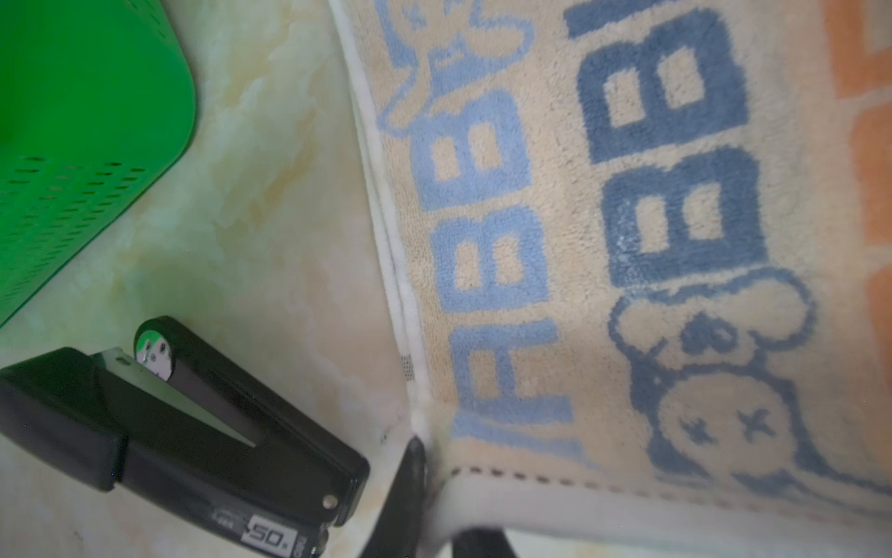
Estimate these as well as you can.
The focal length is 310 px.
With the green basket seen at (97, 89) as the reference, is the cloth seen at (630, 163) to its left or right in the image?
Right.
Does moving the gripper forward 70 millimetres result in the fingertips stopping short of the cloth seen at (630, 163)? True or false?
False.
